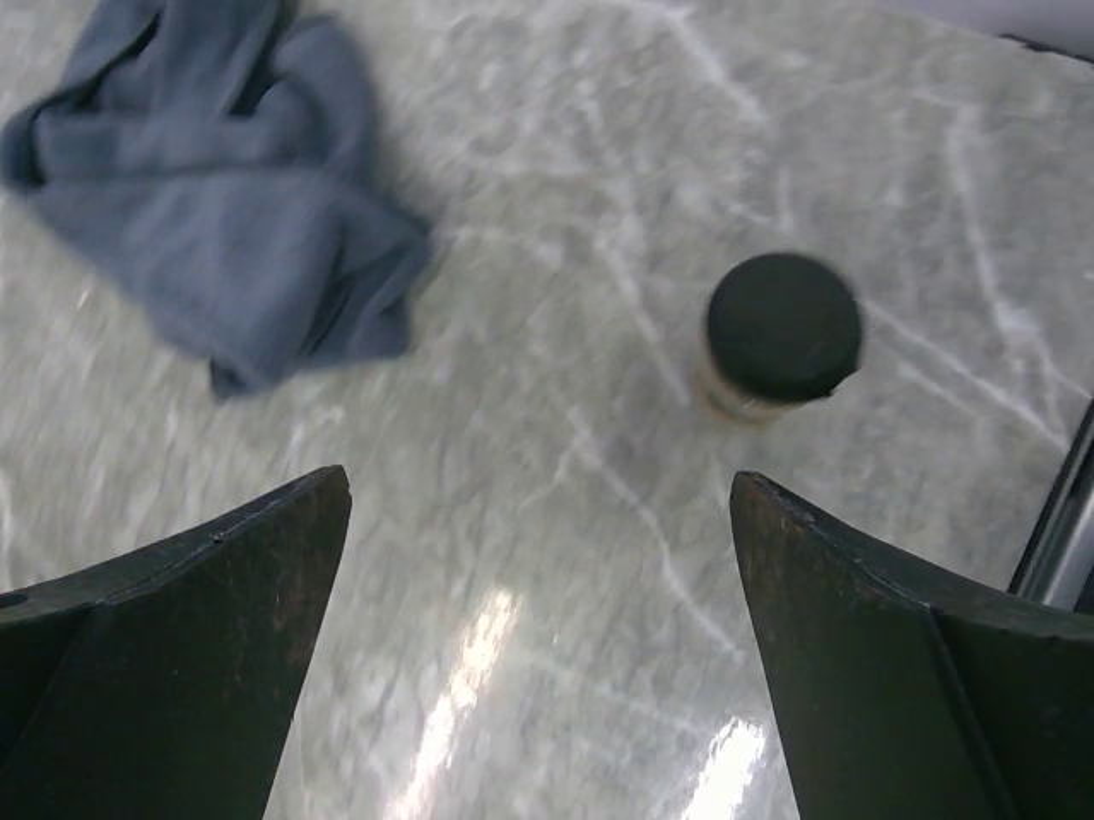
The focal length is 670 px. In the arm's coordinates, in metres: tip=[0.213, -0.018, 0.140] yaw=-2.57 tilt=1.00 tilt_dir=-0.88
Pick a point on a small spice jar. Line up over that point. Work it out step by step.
Small spice jar: pixel (783, 316)
Where the gripper would land: (610, 488)
Offset right in the picture ≈ 0.058 m
Offset up in the picture ≈ 0.045 m
Picture right, in the arm's axes = (cos(yaw), sin(yaw)) = (cos(-2.57), sin(-2.57)) = (-0.841, -0.541)
Picture up, in the arm's axes = (-sin(yaw), cos(yaw)) = (0.541, -0.841)
Move = offset right × picture right + offset up × picture up = 0.058 × (-0.841, -0.541) + 0.045 × (0.541, -0.841) = (-0.024, -0.069) m
Target = tip + move = (0.213, -0.018) + (-0.024, -0.069) = (0.189, -0.087) m
Length of the move = √((-0.024)² + (-0.069)²) = 0.073 m
Lined up to begin with (within 0.02 m)? 0.073 ≥ 0.02, so no
